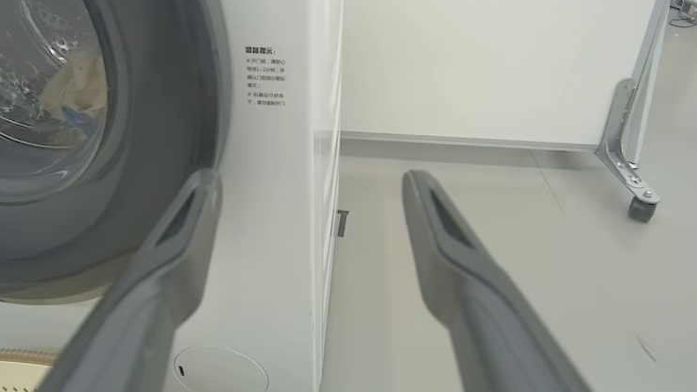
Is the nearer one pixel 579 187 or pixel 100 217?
pixel 100 217

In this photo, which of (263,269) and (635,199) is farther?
(635,199)

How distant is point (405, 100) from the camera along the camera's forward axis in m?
0.970

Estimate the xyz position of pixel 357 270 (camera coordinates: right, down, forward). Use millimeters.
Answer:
(13, 127, 782)

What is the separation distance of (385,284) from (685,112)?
1148 mm

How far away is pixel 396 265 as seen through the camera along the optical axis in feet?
2.616

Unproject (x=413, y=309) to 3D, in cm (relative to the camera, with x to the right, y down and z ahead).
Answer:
(9.6, 17.2, 71.2)

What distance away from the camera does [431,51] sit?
91.3 centimetres

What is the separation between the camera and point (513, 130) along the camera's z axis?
995mm

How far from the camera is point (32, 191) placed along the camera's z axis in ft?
1.258

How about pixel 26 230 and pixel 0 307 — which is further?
pixel 0 307

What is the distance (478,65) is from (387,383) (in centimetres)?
62.6

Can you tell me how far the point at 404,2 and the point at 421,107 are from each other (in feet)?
0.709

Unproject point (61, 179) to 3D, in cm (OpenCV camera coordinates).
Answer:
(-25.3, -1.3, 37.5)

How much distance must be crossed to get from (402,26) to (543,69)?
28.6cm

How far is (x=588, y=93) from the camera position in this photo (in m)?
0.944

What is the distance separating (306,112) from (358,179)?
2.286ft

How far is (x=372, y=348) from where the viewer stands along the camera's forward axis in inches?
25.61

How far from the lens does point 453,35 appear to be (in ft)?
2.932

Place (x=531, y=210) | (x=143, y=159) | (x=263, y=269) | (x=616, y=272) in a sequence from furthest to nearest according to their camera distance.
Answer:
(x=531, y=210) → (x=616, y=272) → (x=263, y=269) → (x=143, y=159)

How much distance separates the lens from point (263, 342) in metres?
0.477

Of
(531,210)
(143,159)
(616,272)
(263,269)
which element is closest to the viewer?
(143,159)

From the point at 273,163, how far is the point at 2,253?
0.886ft
